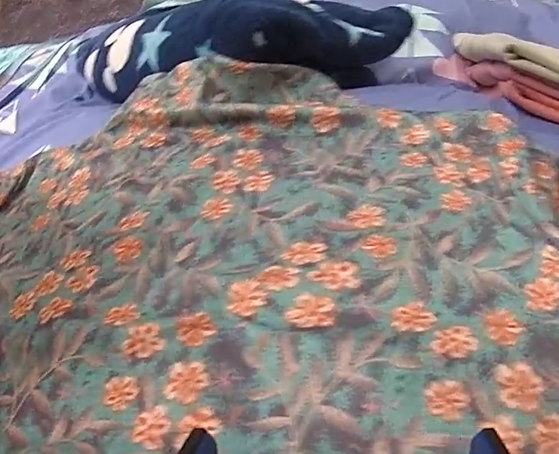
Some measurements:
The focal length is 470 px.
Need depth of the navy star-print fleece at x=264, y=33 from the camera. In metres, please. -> 0.326 m.
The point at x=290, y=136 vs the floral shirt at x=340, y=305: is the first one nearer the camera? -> No
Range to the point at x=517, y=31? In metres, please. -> 0.580 m or so.
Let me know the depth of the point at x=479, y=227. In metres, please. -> Around 0.222 m.
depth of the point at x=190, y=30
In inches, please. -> Roughly 14.5 in.
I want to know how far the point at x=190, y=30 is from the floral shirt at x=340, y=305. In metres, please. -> 0.284 m or so.
